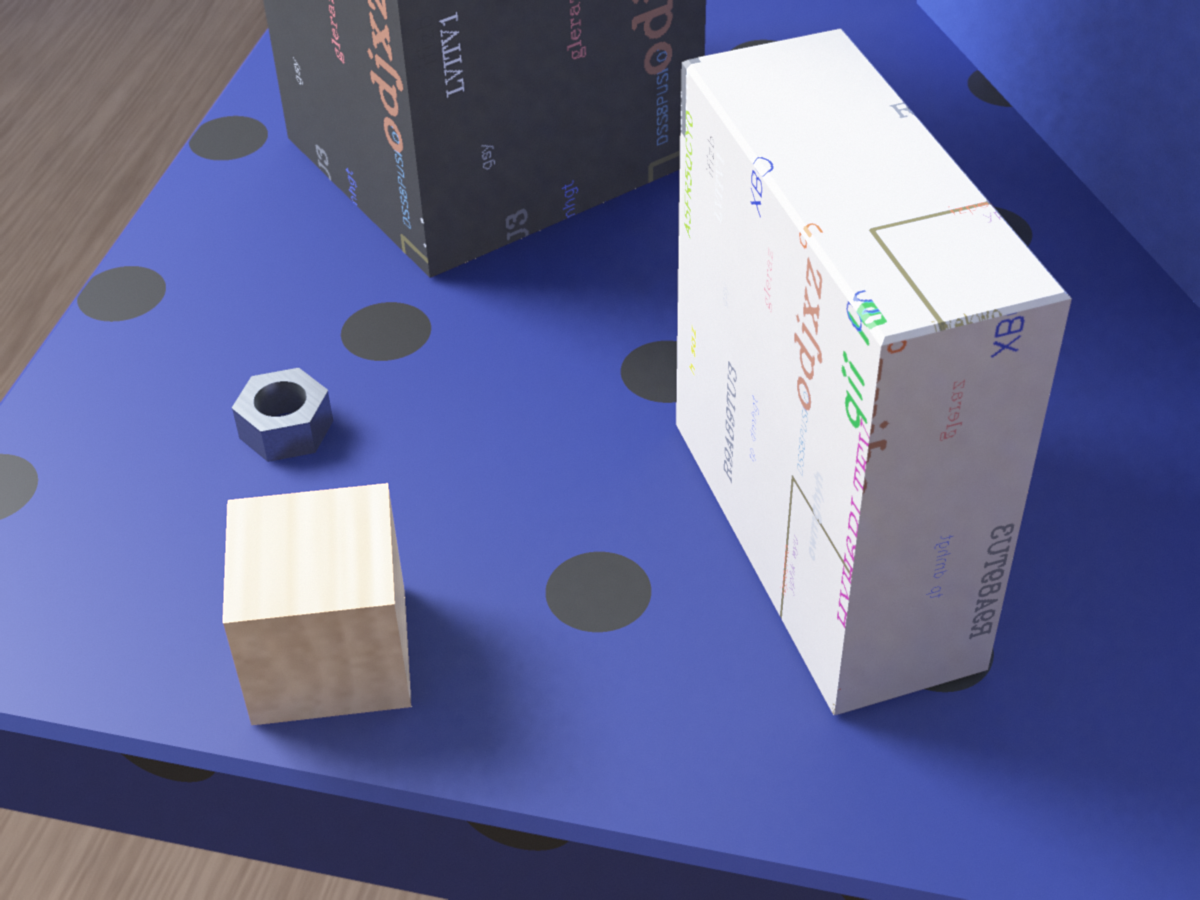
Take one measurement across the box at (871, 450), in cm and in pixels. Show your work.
Real span: about 10.2 cm
Endpoints: (868, 704), (877, 71)
Span in pixels = sqrt((877 - 868)^2 + (704 - 71)^2) = 633 px
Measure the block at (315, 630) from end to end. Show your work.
Real span: about 3.7 cm
Endpoints: (301, 493), (325, 716)
Span in pixels = sqrt((325 - 301)^2 + (716 - 493)^2) = 224 px
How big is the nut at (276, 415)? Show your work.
Real span: about 1.8 cm
Endpoints: (236, 423), (330, 406)
Span in pixels = sqrt((330 - 236)^2 + (423 - 406)^2) = 96 px
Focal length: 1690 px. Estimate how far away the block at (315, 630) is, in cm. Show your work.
Depth = focal length * real span / span in pixels = 1690 * 3.7 / 224 = 27.9 cm
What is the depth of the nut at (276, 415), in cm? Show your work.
Depth = focal length * real span / span in pixels = 1690 * 1.8 / 96 = 31.7 cm
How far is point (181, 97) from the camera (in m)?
1.788
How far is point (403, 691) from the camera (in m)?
0.279
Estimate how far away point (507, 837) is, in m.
0.270
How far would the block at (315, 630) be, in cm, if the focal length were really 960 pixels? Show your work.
Depth = focal length * real span / span in pixels = 960 * 3.7 / 224 = 15.9 cm
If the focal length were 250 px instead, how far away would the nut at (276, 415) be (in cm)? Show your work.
Depth = focal length * real span / span in pixels = 250 * 1.8 / 96 = 4.7 cm
